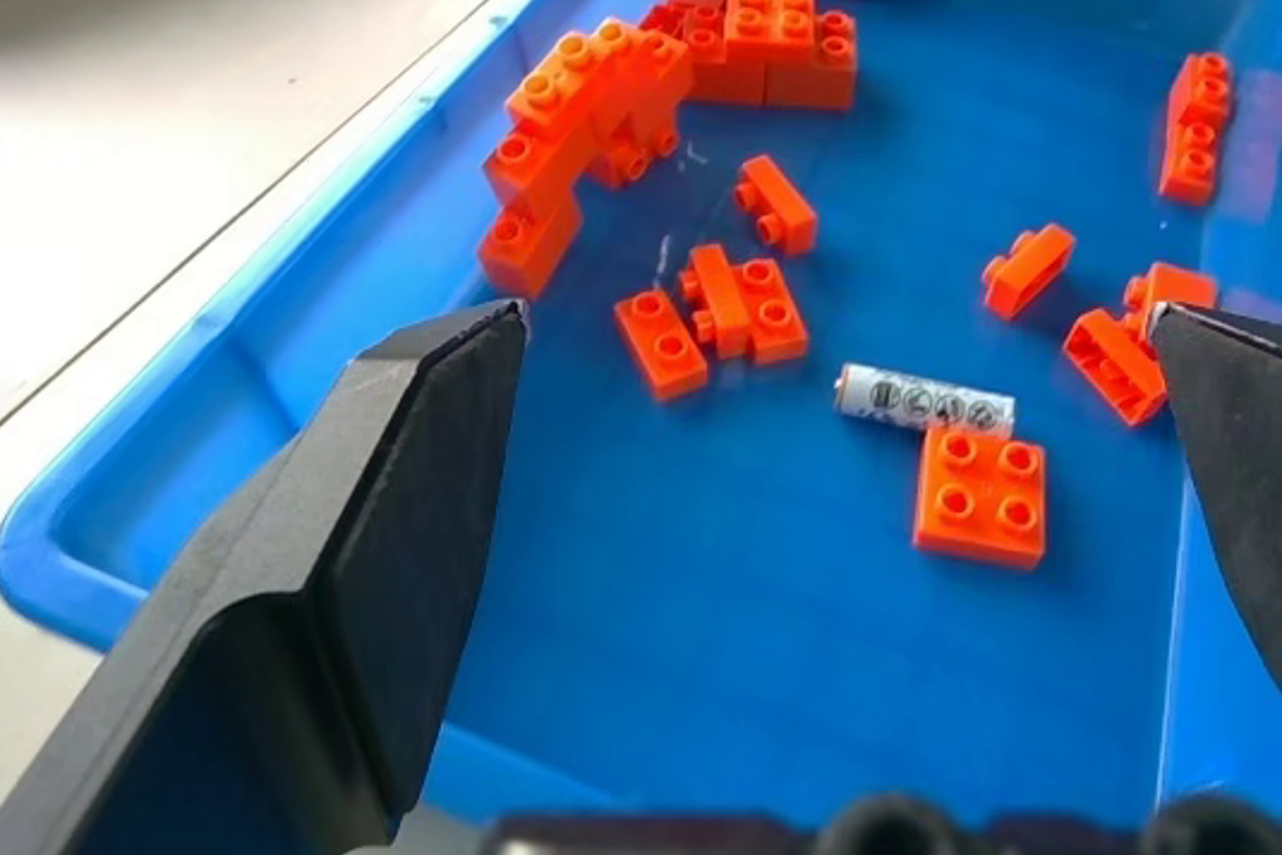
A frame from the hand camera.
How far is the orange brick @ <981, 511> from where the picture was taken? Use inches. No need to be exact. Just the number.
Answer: 9
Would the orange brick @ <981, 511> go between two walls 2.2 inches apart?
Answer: Yes
